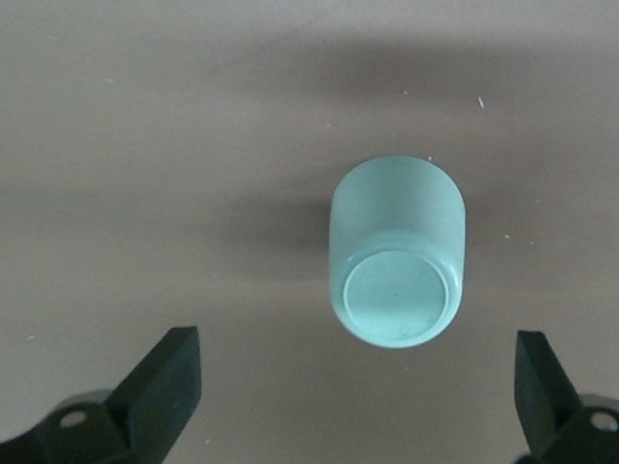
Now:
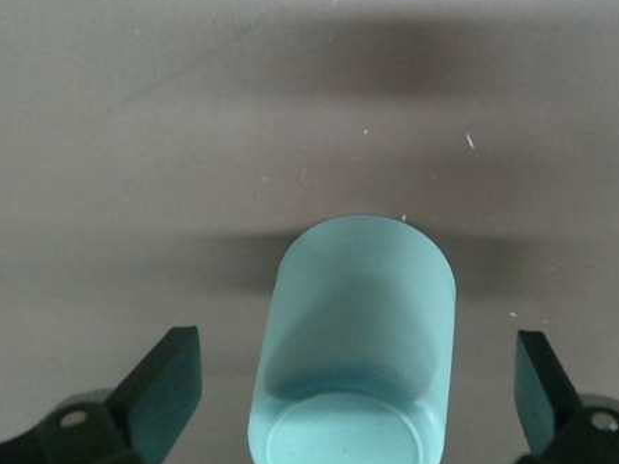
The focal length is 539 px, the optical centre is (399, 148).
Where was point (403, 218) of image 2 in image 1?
[429, 159]
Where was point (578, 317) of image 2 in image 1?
[554, 243]
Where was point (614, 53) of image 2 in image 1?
[585, 44]
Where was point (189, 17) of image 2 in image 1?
[280, 5]
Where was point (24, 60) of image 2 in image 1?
[155, 31]
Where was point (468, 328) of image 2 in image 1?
[471, 250]
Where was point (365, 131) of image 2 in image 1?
[403, 94]
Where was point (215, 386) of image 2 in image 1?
[274, 291]
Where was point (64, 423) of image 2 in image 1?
on the gripper
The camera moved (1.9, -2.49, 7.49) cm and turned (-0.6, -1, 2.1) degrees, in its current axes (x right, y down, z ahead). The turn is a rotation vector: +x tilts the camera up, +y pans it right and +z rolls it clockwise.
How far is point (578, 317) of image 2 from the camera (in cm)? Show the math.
In image 1: (554, 243)
Lens distortion: small
Corrected for the turn = (554, 243) rotated by (0.6, 1, -2.1) degrees = (567, 232)
Disparity in y = 232 - 317 = -85 px
Pixels from centre = 232 - 148 = 84 px
Depth = (focal length * move down - pixels from centre * move ahead) / disparity = (539 * (-2.49) - 84 * 7.49) / (-85) = (-1342.11 - 629.16) / (-85) = -1971.27 / (-85) = 23.2 cm
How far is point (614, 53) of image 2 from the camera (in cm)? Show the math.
In image 1: (585, 44)
Lens distortion: small
Corrected for the turn = (585, 44) rotated by (0.6, 1, -2.1) degrees = (592, 30)
Disparity in y = 30 - 53 = -23 px
Pixels from centre = 30 - 148 = -118 px
Depth = (focal length * move down - pixels from centre * move ahead) / disparity = (539 * (-2.49) - (-118) * 7.49) / (-23) = (-1342.11 - (-883.82)) / (-23) = -458.29 / (-23) = 19.9 cm
